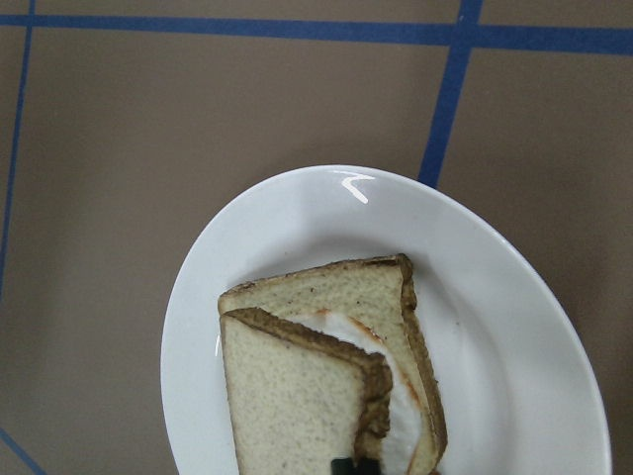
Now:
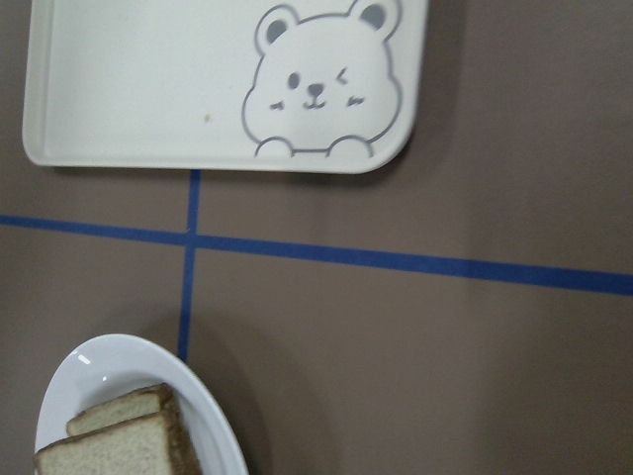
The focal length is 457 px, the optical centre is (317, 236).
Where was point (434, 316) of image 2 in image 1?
out of view
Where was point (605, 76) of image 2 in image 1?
out of view
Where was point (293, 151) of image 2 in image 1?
out of view
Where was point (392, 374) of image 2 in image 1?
out of view
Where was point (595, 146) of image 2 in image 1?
out of view
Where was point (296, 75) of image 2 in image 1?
out of view
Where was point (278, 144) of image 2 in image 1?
out of view
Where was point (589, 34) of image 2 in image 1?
out of view
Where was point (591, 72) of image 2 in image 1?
out of view
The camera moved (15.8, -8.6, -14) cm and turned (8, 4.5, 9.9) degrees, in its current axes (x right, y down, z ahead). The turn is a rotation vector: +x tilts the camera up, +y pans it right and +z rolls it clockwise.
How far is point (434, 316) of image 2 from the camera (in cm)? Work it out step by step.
Same point in image 1: out of view, so can't triangulate
Estimated depth ≈ 26.4 cm
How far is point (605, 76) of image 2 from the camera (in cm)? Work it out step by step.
Same point in image 1: out of view, so can't triangulate
Estimated depth ≈ 22.7 cm
